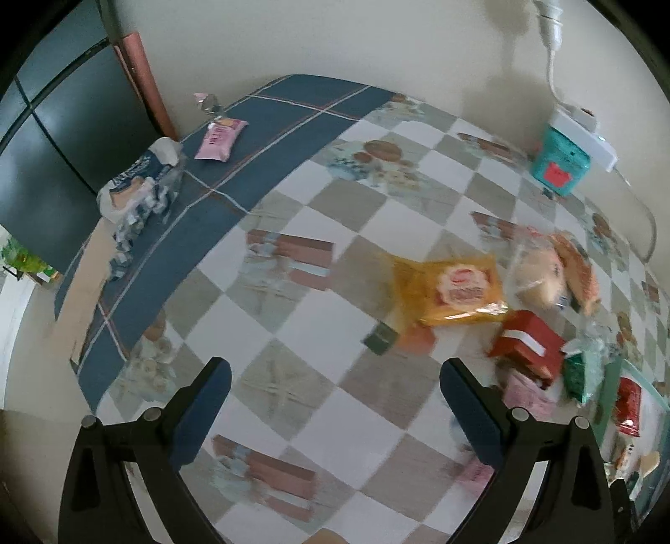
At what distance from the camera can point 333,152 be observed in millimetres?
298

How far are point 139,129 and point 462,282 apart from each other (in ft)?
4.584

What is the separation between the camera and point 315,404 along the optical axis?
0.185 m

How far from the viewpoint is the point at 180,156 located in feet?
0.963

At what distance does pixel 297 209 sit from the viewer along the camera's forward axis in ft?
0.857

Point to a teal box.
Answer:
(559, 163)

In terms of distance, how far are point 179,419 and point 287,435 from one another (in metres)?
0.137

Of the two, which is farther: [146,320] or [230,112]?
[230,112]

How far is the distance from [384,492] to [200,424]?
0.534 feet

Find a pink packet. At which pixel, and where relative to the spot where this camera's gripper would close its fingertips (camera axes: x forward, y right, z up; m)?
(220, 138), offset (0.162, -0.160, 0.245)

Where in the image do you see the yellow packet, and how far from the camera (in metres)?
[452, 288], 0.172 metres

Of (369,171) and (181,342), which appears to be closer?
(181,342)

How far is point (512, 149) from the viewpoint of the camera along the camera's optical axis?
30.2cm

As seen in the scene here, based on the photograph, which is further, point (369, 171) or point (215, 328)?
point (369, 171)

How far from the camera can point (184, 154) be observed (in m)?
0.327

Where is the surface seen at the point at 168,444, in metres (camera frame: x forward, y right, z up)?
(0.054, -0.049, -0.046)

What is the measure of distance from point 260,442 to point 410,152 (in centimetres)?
36.1

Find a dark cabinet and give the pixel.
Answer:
(63, 125)

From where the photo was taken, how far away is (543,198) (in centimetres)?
26.0

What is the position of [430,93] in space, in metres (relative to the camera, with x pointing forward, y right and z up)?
(0.337, 0.172, 0.345)

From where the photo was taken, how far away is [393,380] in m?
0.189
